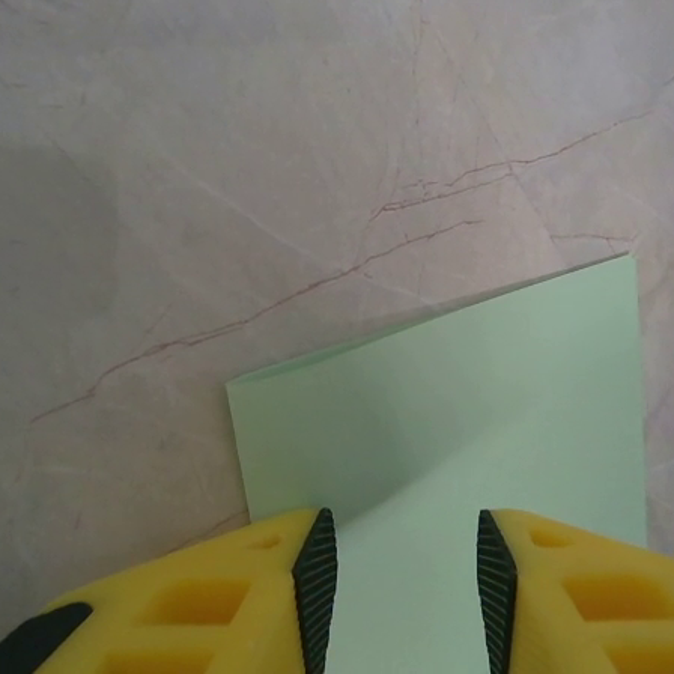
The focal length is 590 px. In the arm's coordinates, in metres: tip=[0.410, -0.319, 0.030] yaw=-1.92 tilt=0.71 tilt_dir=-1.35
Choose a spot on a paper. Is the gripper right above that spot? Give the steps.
Paper: pixel (495, 403)
Where the gripper would land: (374, 519)
Gap right in the image ~ 0.027 m
Gap up in the image ~ 0.016 m
Image right, in the arm's axes = (cos(yaw), sin(yaw)) = (cos(-1.92), sin(-1.92)) = (-0.342, -0.940)
Image up, in the arm's axes = (-sin(yaw), cos(yaw)) = (0.940, -0.342)
Move = gap right * image right + gap up * image up = 0.027 * (-0.342, -0.940) + 0.016 * (0.940, -0.342) = (0.006, -0.031) m
Goal = tip + move = (0.410, -0.319) + (0.006, -0.031) = (0.416, -0.350) m
Distance to move = sqrt(0.006**2 + (-0.031)**2) = 0.032 m
Lined up (within 0.02 m)? 0.032 >= 0.02, so no
